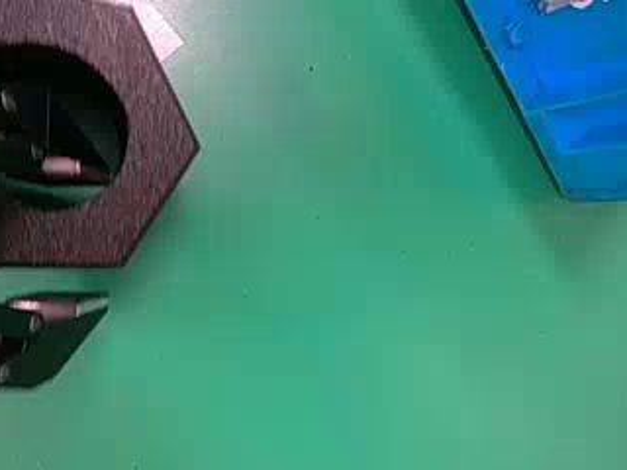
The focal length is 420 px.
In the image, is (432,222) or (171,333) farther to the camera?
(432,222)

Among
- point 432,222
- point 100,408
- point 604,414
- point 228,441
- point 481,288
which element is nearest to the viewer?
point 100,408

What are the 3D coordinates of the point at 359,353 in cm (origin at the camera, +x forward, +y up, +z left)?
(24.7, -6.9, -2.6)

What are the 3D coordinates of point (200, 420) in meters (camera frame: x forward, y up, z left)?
(0.207, -0.093, 0.057)

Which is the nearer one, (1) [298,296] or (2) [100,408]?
(2) [100,408]

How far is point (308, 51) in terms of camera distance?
0.736 feet

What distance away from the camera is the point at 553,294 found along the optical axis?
31.6cm

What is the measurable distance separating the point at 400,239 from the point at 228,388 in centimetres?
12.9

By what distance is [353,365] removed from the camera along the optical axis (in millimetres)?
245

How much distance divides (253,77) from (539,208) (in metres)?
0.218

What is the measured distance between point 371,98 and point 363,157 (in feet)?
0.110

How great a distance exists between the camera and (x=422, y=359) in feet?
0.876

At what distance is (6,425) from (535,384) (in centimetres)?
32.6

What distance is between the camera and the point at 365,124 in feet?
0.792

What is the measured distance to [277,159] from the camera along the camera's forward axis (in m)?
0.219

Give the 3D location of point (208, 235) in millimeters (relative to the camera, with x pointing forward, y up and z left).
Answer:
(206, 0, 52)

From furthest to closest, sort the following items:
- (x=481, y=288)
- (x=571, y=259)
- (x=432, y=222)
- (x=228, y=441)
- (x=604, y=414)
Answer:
(x=604, y=414), (x=571, y=259), (x=481, y=288), (x=432, y=222), (x=228, y=441)

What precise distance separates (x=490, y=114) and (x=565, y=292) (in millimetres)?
145

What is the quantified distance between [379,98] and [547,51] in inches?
3.92

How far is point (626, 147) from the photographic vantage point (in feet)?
0.804

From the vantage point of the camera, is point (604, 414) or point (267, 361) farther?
point (604, 414)

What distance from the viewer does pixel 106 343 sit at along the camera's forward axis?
18.7 centimetres

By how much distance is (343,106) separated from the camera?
9.25 inches
